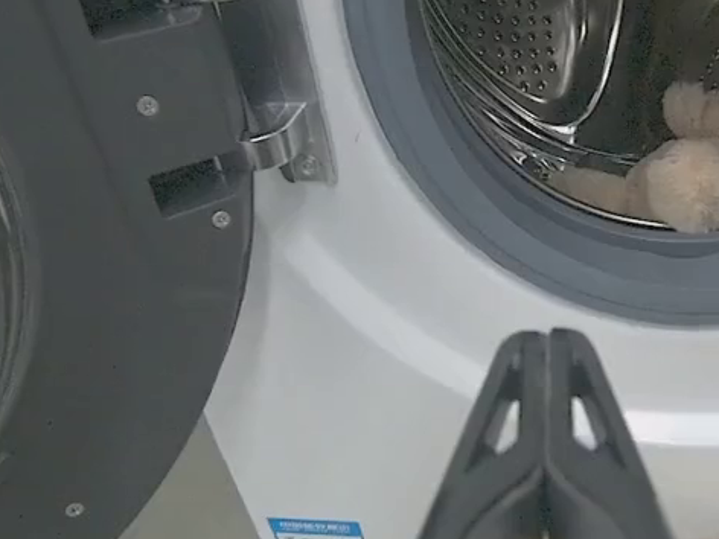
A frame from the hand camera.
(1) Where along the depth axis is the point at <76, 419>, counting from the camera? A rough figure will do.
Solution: about 391 mm
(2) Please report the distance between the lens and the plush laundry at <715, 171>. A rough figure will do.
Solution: about 452 mm
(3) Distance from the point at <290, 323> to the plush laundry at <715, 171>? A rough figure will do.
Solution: about 280 mm
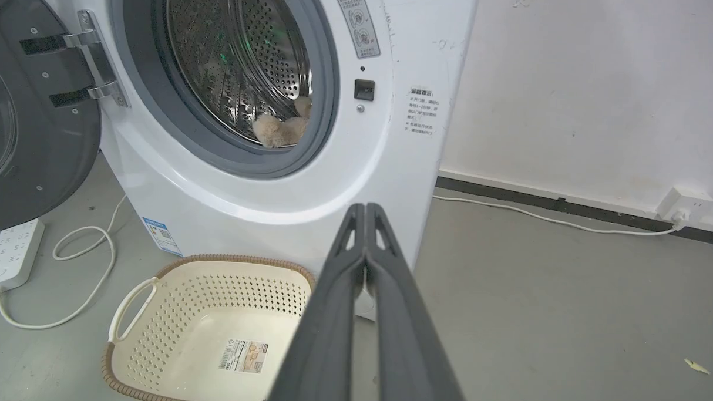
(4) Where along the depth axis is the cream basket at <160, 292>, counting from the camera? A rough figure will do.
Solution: about 526 mm
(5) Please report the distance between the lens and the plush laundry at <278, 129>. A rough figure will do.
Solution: about 539 mm
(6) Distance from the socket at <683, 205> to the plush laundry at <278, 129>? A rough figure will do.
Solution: about 1129 mm
